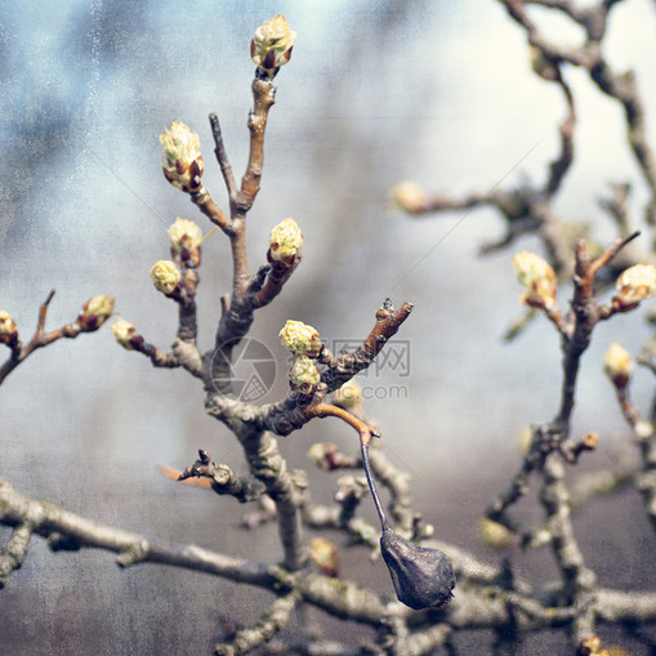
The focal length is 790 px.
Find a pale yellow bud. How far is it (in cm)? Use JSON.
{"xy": [182, 157], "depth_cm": 18.0}
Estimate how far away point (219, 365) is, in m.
0.20
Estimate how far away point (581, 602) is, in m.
0.24
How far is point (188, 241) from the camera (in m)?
0.21
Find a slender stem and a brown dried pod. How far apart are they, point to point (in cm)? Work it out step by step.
Slender stem: at (373, 487), depth ≈ 17.3 cm
Brown dried pod: at (418, 572), depth ≈ 17.2 cm
Gap in the image plane ≈ 2.1 cm
Depth gap = 17.3 - 17.2 = 0.1 cm
Straight-line distance = √(gap in the image plane² + depth gap²) = √(2.1² + 0.1²) = 2.1 cm
